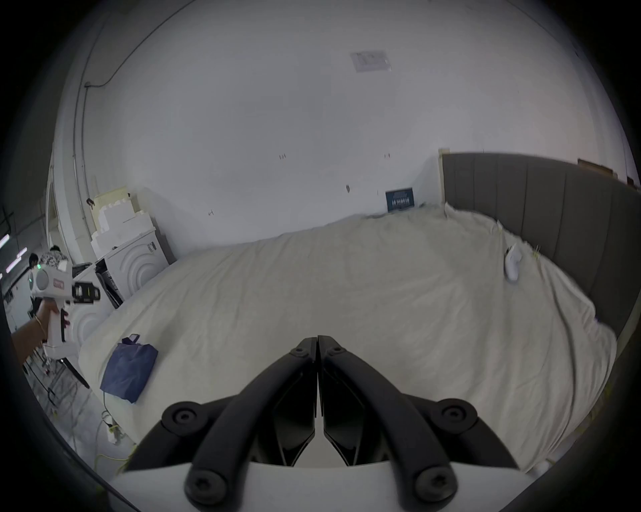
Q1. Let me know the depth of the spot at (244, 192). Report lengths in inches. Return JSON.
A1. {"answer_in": 44.9}

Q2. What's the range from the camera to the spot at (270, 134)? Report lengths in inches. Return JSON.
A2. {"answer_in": 38.1}

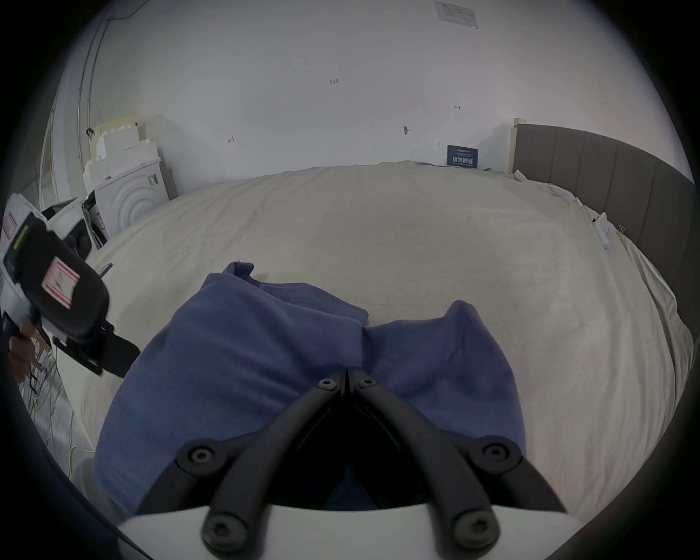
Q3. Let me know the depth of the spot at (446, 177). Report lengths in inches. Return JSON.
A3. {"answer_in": 20.9}

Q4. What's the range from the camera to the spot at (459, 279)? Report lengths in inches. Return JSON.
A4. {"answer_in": 7.2}

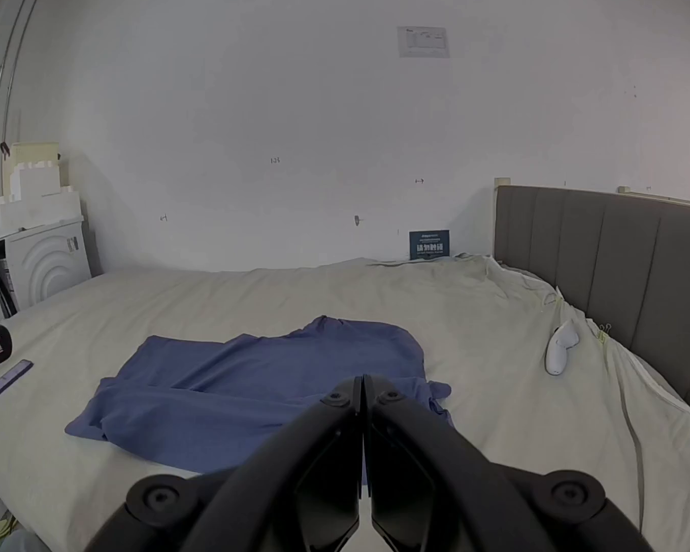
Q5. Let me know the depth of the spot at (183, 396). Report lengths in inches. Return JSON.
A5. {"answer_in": 17.2}

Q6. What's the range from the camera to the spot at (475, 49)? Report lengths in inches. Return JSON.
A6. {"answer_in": 35.8}

